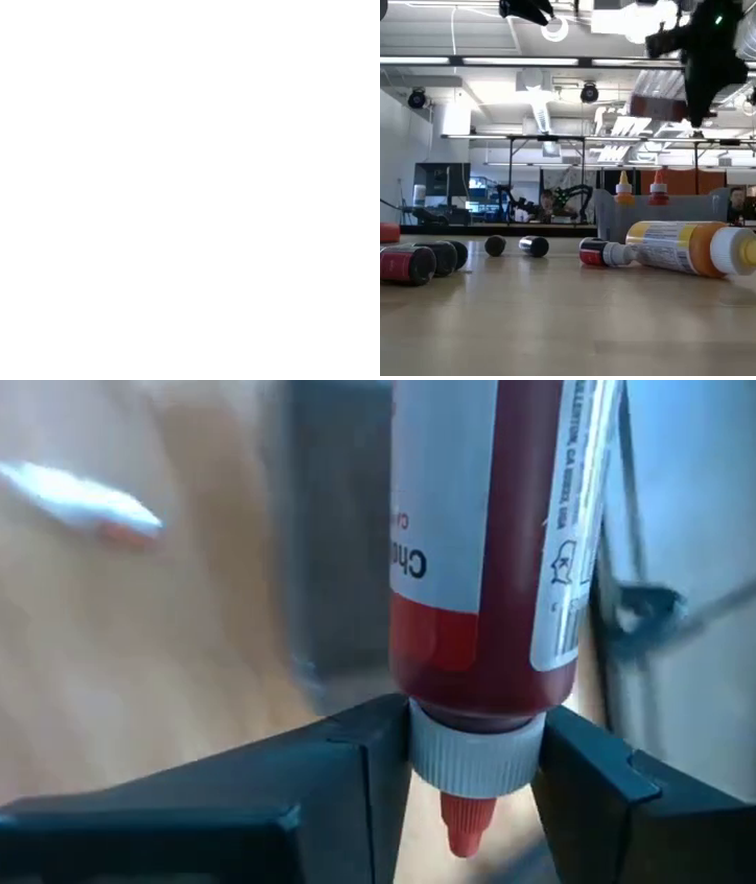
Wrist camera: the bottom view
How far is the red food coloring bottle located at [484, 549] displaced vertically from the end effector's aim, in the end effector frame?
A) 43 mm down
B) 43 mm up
B) 43 mm up
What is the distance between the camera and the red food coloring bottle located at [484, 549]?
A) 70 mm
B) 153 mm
A) 70 mm
